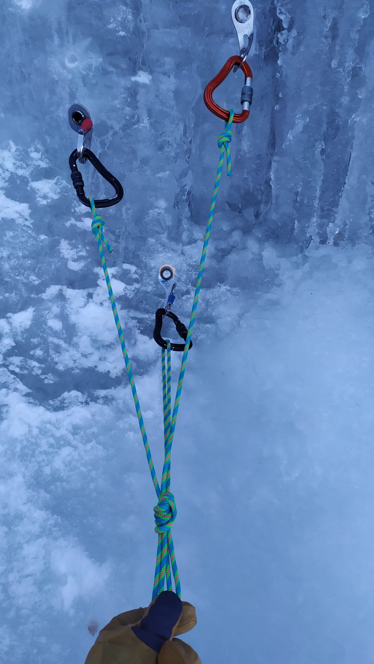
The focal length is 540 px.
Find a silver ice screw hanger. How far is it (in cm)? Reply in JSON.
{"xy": [82, 131], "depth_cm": 91.6}
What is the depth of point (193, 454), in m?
1.204
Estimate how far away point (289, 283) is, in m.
1.297
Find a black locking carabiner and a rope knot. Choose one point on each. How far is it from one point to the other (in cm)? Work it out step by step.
Black locking carabiner: pixel (102, 172), depth ≈ 91.7 cm
Rope knot: pixel (98, 226), depth ≈ 89.1 cm
Gap across the image ≈ 9.8 cm
Depth gap = 91.7 - 89.1 = 2.6 cm
Straight-line distance = sqrt(gap across the image^2 + depth gap^2) = sqrt(9.8^2 + 2.6^2) = 10.1 cm
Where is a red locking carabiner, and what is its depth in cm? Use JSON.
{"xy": [218, 82], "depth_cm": 96.5}
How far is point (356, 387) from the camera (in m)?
1.213
